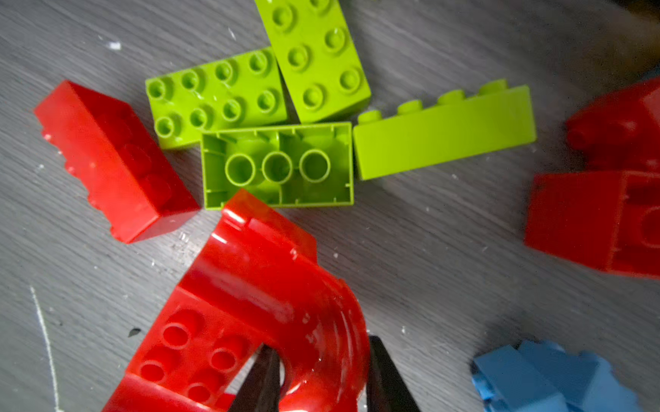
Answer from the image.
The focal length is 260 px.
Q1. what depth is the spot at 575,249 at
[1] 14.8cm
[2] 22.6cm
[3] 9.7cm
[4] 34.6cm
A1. 3

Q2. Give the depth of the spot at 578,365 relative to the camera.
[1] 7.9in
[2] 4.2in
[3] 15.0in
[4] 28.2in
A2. 2

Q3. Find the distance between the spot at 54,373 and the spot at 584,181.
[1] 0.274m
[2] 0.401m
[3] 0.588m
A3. 1

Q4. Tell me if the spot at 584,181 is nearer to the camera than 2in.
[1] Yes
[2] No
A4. 2

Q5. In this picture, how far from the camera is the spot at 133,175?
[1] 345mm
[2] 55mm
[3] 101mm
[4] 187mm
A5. 3

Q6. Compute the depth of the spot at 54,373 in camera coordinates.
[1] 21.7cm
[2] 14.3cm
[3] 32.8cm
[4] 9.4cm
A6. 2

